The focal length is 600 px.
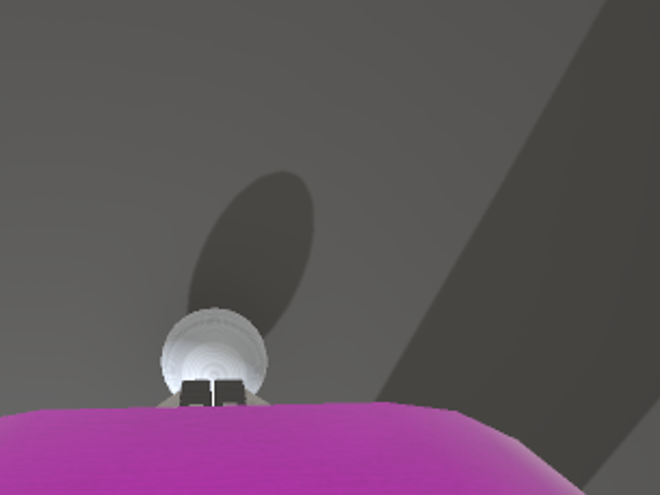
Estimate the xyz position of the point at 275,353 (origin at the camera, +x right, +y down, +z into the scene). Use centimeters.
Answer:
(-2.3, 4.4, 24.3)

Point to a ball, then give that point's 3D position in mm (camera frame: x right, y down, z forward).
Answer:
[213,351], at (-41, 36, 200)

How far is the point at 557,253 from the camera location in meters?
0.260

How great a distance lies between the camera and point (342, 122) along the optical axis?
23.9 cm

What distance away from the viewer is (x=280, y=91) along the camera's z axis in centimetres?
23.4

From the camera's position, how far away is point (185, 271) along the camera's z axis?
0.233 meters

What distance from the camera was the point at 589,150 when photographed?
258 millimetres

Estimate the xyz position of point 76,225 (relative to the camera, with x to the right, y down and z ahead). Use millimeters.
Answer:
(-99, -9, 223)

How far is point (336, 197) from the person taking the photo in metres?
0.241

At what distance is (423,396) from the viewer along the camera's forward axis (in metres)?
0.256

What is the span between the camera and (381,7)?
238mm
